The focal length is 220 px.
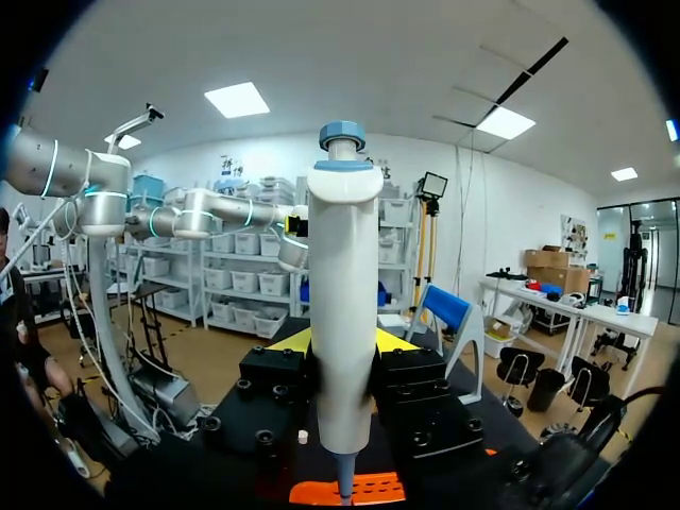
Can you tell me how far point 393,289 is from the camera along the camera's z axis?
2694 millimetres

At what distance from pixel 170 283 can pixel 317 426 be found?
2929 mm

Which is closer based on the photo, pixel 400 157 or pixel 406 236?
pixel 406 236

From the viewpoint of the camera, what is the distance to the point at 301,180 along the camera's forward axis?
7.247ft

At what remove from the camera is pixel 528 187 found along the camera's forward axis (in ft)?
8.784

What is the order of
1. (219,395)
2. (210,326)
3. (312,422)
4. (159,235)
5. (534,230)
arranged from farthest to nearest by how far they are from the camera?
(534,230) > (210,326) > (219,395) > (159,235) > (312,422)

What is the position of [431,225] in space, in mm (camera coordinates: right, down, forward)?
(957, -248, 2328)

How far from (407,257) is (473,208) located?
4.176 ft

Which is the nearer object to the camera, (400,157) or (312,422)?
(312,422)

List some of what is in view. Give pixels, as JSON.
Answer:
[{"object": "pipette", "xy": [345, 308]}]

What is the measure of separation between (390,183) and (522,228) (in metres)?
2.262

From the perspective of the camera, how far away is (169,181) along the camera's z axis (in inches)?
109.13

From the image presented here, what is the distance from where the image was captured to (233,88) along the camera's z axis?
5.237 ft

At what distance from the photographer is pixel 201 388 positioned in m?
1.196

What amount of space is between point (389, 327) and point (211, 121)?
3.065m

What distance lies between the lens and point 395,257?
214.5 cm

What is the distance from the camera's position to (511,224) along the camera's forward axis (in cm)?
269.9

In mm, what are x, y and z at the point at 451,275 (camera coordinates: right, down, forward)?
(1399, 360, 2706)
